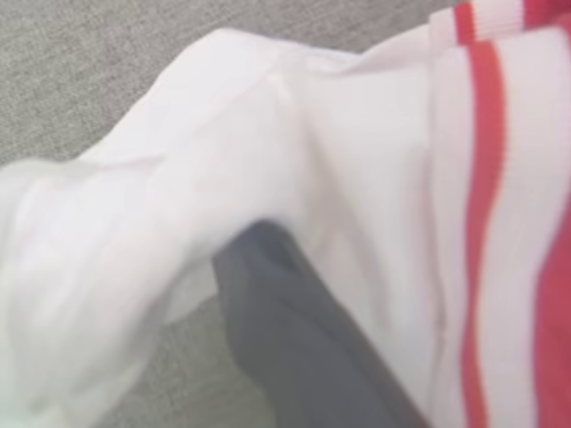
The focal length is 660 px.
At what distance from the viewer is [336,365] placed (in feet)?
0.250

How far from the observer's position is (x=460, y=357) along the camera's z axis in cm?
12.4

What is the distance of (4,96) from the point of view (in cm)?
16.5

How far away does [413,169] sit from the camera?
114mm

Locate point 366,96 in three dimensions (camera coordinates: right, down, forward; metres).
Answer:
(0.013, -0.019, 0.113)

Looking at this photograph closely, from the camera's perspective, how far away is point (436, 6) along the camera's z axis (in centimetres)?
17.2

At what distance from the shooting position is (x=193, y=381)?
0.488 ft

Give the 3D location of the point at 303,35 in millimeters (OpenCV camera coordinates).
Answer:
(4, -45, 170)

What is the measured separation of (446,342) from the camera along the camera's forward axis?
0.403 feet

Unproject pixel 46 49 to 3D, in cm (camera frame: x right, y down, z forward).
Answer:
(-6.4, -4.5, 16.9)

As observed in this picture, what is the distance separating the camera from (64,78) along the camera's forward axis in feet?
0.547

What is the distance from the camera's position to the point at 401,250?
0.118m
